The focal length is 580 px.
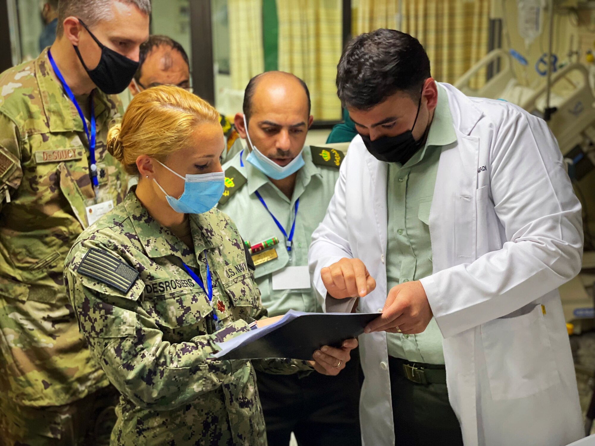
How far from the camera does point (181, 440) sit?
4.41 feet

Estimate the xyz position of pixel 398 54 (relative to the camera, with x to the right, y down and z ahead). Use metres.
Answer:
(0.24, -0.41, 1.39)

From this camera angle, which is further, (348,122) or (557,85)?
(557,85)

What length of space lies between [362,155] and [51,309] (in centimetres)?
116

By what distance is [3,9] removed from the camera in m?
3.85

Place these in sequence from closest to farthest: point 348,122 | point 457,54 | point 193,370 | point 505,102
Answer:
point 193,370 → point 505,102 → point 348,122 → point 457,54

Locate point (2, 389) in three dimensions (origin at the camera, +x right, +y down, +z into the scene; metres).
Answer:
(-1.01, 0.57, 1.98)

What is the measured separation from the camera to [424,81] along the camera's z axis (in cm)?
146

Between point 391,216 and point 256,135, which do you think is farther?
point 256,135

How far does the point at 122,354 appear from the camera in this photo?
3.93ft

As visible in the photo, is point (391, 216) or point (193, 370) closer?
point (193, 370)

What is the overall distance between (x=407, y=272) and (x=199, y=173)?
61cm

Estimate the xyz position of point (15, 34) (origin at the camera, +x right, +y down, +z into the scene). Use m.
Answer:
(-2.00, -1.34, 4.08)

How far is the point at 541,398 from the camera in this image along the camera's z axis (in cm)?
143

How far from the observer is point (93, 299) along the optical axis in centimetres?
120

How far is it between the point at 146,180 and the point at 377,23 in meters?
3.54

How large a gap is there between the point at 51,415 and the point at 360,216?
1.26m

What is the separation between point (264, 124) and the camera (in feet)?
6.42

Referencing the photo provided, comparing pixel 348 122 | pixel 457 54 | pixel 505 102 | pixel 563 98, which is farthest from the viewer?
pixel 457 54

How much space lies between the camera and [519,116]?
4.74 ft

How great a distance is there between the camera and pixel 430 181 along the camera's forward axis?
1521 millimetres

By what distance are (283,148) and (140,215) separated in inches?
27.3

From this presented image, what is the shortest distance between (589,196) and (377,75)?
3.67 meters
